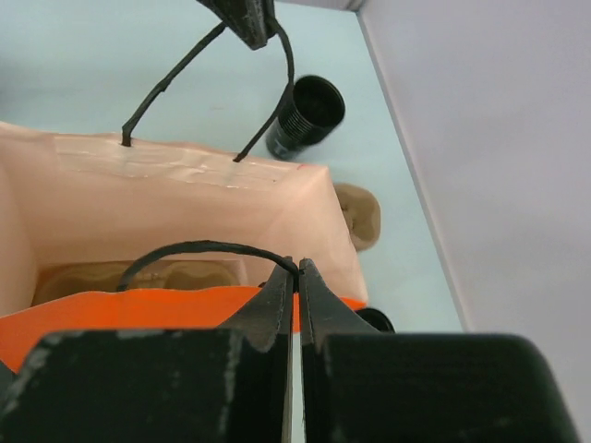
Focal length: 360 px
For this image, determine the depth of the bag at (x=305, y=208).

It's 30.0 cm away.

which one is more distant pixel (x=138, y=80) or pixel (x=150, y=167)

It would be pixel (x=138, y=80).

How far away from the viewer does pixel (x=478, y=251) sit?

Depth: 69.3 cm.

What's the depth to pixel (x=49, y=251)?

About 33.6 cm.

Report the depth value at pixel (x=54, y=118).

Approximately 50.0 cm.

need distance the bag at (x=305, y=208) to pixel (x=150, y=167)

It comes to 12.5 cm.

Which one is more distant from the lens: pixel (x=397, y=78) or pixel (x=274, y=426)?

That's pixel (x=397, y=78).

